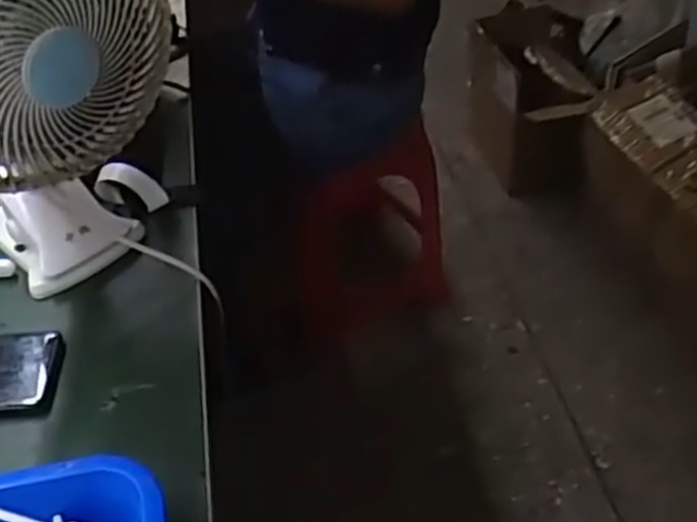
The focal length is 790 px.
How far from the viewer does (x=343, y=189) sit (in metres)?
1.393

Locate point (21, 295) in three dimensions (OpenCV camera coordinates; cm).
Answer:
(-27.2, 2.9, 65.3)

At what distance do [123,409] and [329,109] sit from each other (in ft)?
2.523

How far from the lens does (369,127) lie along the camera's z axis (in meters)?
1.293

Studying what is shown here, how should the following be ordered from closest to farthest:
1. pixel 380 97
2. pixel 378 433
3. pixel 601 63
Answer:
pixel 380 97, pixel 378 433, pixel 601 63

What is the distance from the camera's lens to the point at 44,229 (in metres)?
0.654

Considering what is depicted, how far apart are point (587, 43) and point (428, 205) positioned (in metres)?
0.915

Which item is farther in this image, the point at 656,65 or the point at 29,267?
the point at 656,65

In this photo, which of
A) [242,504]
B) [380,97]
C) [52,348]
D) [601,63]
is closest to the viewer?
[52,348]

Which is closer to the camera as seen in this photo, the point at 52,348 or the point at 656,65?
the point at 52,348

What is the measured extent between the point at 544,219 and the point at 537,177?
3.67 inches

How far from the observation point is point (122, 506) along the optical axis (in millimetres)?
472

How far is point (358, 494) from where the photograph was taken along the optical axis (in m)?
1.382

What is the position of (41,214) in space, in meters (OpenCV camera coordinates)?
(-0.256, -0.039, 0.656)

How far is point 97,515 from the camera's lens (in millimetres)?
475

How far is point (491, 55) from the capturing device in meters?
1.731

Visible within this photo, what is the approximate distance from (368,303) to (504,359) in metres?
0.271

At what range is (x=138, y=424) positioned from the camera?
0.553 metres

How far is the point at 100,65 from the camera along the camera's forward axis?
20.10 inches

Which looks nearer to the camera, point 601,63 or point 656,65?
point 656,65

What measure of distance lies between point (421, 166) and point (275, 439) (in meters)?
0.576

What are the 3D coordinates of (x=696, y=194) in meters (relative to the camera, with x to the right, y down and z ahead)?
(0.604, -0.116, 1.404)

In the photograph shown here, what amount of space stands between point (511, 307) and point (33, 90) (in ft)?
3.985
